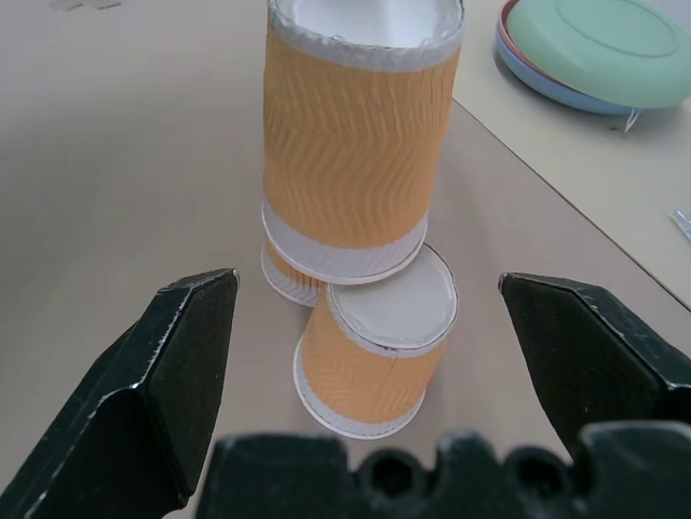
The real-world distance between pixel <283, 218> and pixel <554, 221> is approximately 23.5 cm.
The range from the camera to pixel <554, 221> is 30.3 cm.
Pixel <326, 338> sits 16.5 cm from the camera.
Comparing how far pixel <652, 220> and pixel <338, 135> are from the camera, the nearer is pixel <338, 135>.
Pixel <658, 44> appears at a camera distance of 37.9 cm.
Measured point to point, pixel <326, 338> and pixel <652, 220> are 29.1 cm apart.
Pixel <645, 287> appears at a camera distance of 27.6 cm.
